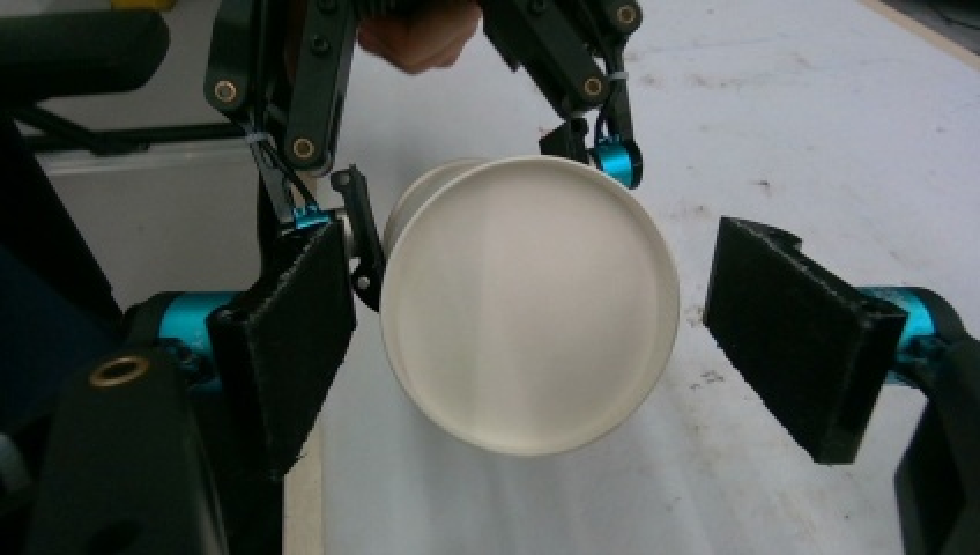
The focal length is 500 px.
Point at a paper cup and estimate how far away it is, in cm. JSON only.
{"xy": [560, 380], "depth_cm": 9.5}
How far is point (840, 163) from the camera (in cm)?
31.4
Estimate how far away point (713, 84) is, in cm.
37.1
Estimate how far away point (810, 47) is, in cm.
41.5
